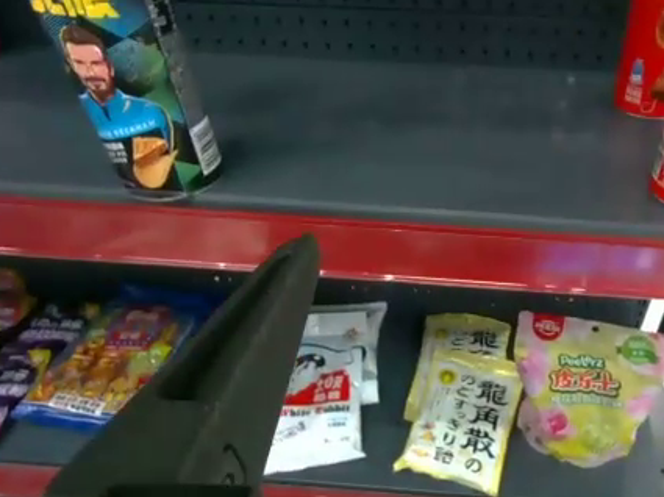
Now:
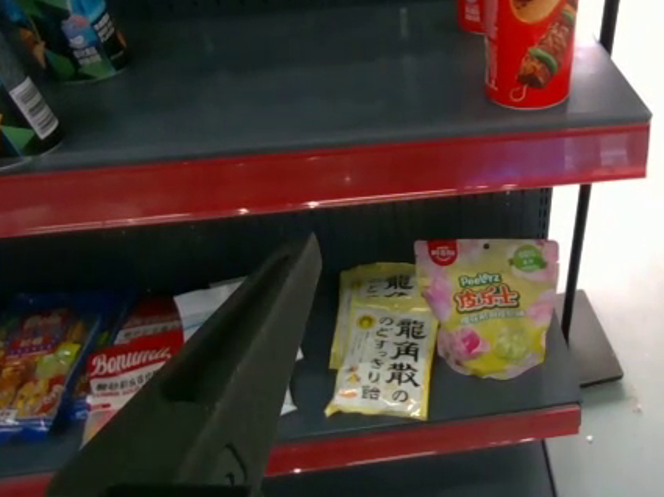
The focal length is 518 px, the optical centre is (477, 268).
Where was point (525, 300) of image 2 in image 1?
[626, 392]
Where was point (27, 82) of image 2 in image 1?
[205, 120]
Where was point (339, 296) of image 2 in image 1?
[422, 342]
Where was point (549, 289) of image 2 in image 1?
[654, 386]
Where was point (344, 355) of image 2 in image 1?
[421, 408]
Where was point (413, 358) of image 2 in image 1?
[491, 426]
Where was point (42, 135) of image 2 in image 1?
[206, 171]
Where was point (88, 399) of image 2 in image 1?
hidden
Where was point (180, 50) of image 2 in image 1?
[332, 93]
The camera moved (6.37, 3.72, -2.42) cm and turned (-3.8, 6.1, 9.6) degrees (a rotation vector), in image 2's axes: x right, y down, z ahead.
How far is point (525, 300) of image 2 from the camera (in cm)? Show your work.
Match in image 1: (626, 392)
Lens distortion: small
Without the rotation = (626, 392) rotated by (3.8, -6.1, -9.6) degrees = (582, 333)
Shift in x = 582 - 525 = 57 px
Pixels from centre = 582 - 477 = 105 px
Depth = (focal length * move right - pixels from centre * move ahead) / shift = (518 * 6.37 - 105 * (-2.42)) / 57 = (3299.66 - (-254.1)) / 57 = 3553.76 / 57 = 62.3 cm
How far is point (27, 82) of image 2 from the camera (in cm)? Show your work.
Match in image 1: (205, 120)
Lens distortion: small
Without the rotation = (205, 120) rotated by (3.8, -6.1, -9.6) degrees = (98, 128)
Shift in x = 98 - 27 = 71 px
Pixels from centre = 98 - 477 = -379 px
Depth = (focal length * move right - pixels from centre * move ahead) / shift = (518 * 6.37 - (-379) * (-2.42)) / 71 = (3299.66 - 917.18) / 71 = 2382.48 / 71 = 33.6 cm
